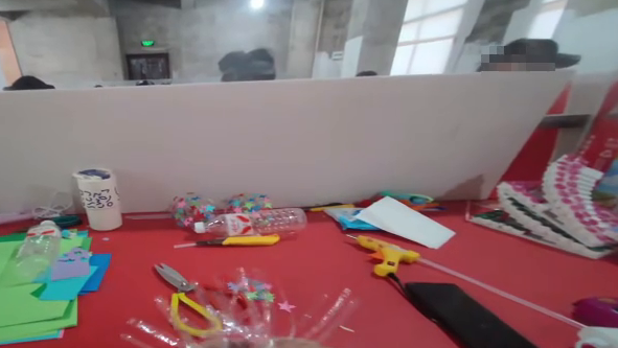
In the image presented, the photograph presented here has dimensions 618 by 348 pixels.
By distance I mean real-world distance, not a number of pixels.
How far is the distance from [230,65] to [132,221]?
2.842ft

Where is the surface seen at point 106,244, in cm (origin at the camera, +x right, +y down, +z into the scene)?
(-41.0, 19.2, 58.8)

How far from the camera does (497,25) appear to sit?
19.448ft

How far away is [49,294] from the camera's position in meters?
0.393

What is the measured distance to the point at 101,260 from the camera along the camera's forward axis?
20.20 inches

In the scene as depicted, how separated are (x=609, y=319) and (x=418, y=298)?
7.54 inches

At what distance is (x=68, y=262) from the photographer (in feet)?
1.589

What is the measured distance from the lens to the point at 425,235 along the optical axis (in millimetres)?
779

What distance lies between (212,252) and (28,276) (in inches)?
13.23

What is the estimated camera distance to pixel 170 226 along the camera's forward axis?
2.327ft

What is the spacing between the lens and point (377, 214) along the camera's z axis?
82.7 centimetres

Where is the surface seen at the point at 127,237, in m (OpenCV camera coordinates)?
(-0.384, 0.180, 0.634)

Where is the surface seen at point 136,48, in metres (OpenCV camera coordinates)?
(-4.043, -4.022, 7.535)

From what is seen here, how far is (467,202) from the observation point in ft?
3.495

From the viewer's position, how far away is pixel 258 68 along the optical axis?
1.282 metres
